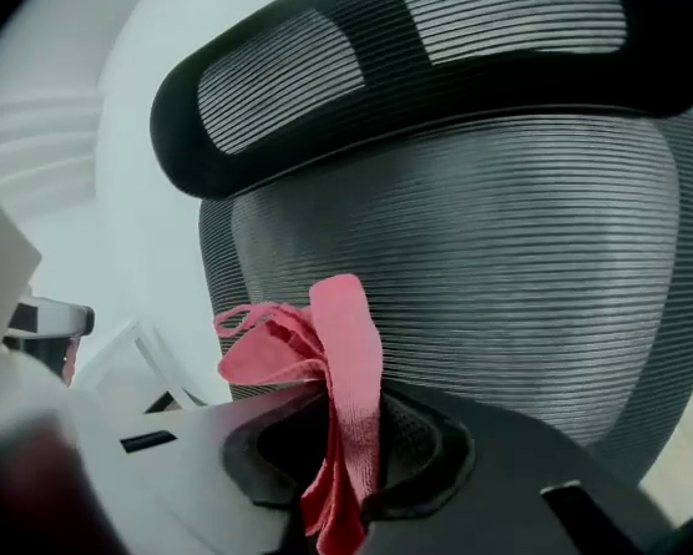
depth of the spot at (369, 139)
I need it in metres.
0.099 metres.
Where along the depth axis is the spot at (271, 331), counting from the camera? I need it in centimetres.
12.0 centimetres.
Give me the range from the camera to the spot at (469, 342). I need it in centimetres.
Approximately 8.8 centimetres.
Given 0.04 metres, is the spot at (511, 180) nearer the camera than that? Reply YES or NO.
NO
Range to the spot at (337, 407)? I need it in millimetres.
Depth: 77 millimetres.
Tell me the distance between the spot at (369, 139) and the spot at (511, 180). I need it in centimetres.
About 8.1 centimetres apart.
